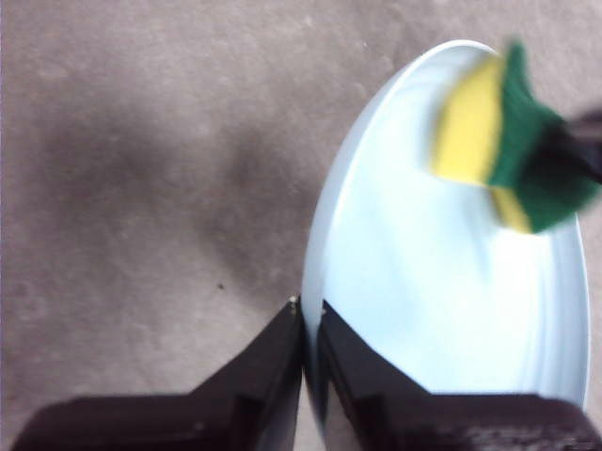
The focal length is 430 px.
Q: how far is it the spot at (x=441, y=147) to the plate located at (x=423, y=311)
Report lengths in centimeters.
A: ~7.0 centimeters.
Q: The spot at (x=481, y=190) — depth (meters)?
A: ~0.205 meters.
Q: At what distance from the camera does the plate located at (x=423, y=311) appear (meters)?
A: ~0.178 meters.
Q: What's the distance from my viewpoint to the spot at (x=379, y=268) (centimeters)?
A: ~16.0 centimeters.
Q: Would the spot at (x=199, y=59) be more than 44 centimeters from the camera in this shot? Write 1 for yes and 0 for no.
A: 0
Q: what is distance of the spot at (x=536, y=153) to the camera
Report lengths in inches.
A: ~8.0 inches.
